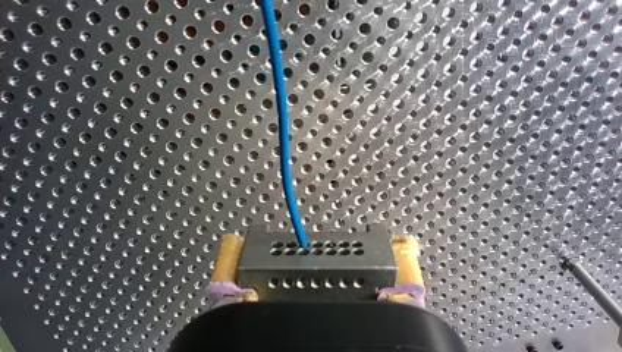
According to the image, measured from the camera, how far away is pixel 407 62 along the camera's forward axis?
332 mm

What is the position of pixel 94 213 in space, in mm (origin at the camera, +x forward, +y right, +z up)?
(368, -181, -21)

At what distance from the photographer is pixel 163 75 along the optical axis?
0.318 metres

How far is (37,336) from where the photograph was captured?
429 millimetres

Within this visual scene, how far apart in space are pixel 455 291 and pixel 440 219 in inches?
3.61

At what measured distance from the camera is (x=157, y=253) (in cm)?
39.2

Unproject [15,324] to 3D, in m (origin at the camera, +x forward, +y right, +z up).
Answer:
(0.420, -0.283, -0.130)

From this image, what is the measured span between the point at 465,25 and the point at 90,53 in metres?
0.266

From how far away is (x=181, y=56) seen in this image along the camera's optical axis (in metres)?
0.313

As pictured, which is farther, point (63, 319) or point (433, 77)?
point (63, 319)

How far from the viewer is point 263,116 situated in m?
0.339

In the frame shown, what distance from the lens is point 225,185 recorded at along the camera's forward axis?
365 millimetres

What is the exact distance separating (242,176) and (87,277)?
17.5 centimetres

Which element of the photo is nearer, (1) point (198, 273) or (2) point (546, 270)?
(1) point (198, 273)

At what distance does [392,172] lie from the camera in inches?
14.62

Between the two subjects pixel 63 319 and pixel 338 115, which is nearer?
pixel 338 115

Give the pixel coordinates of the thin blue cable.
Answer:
(283,125)

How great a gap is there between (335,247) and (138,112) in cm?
26.0
